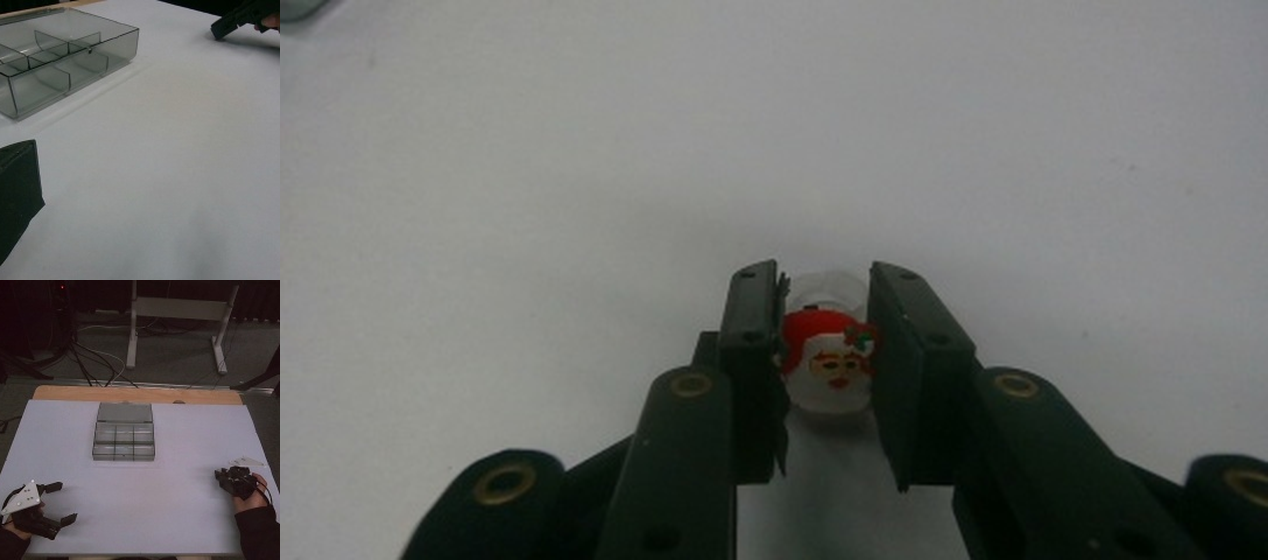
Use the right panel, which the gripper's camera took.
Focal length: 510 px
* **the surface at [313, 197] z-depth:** 13.9 centimetres.
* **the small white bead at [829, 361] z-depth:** 8.7 centimetres.
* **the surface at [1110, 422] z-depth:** 11.4 centimetres.
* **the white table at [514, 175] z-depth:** 14.3 centimetres.
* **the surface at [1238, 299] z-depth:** 12.9 centimetres.
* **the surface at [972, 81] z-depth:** 16.4 centimetres.
